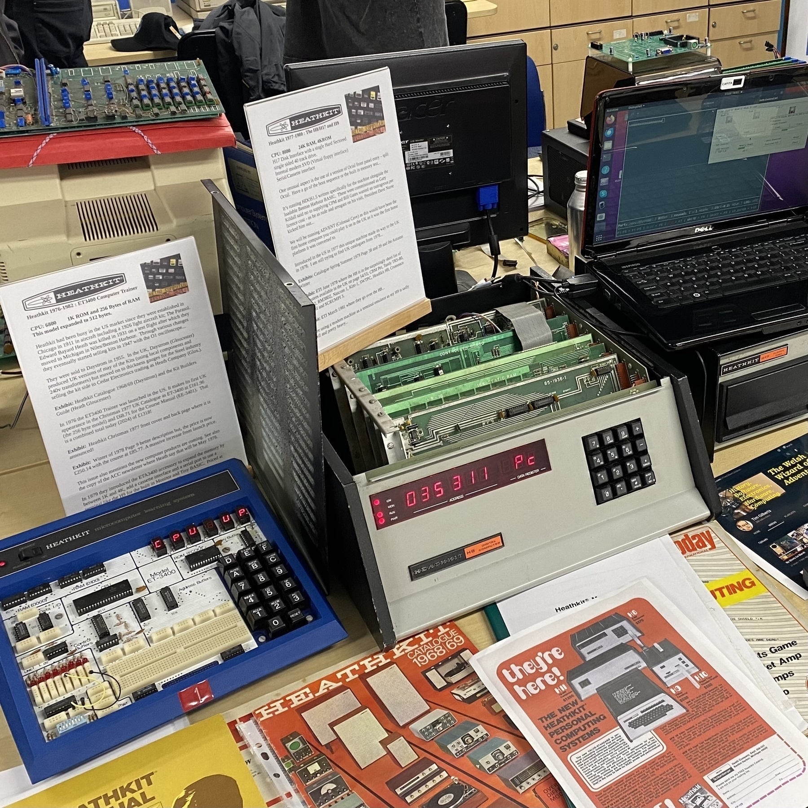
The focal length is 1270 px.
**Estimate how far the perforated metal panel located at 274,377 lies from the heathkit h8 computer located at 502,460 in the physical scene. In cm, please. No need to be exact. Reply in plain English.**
approx 25 cm

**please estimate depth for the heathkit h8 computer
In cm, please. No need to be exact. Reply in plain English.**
Around 129 cm.

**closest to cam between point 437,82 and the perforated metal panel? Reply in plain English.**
The perforated metal panel is nearer the lens.

